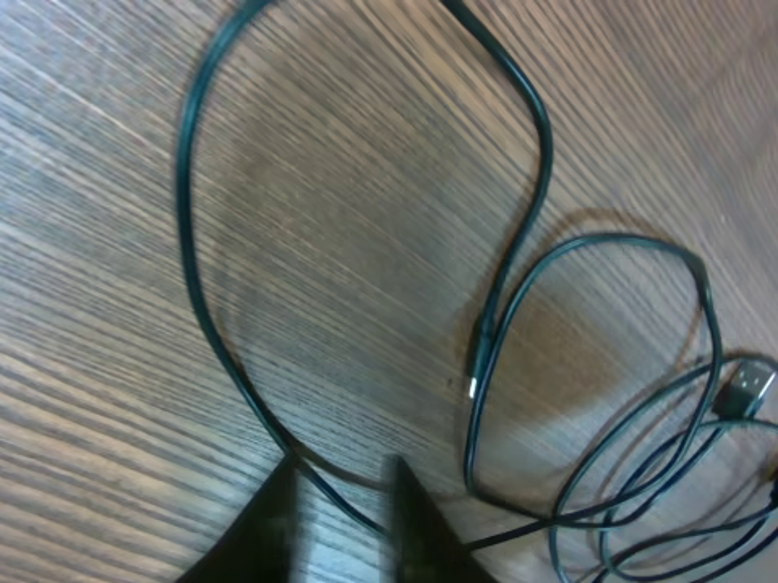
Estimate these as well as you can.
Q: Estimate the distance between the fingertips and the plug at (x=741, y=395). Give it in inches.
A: Right now, the plug at (x=741, y=395) is 9.5in from the gripper tips.
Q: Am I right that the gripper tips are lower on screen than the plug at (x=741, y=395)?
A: Yes.
